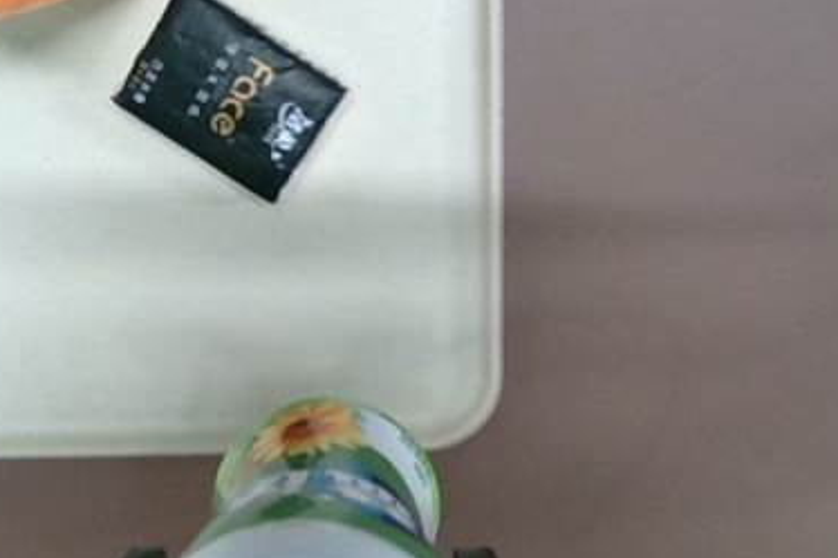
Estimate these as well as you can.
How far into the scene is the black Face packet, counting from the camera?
~31.9 centimetres
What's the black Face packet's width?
~7.0 centimetres
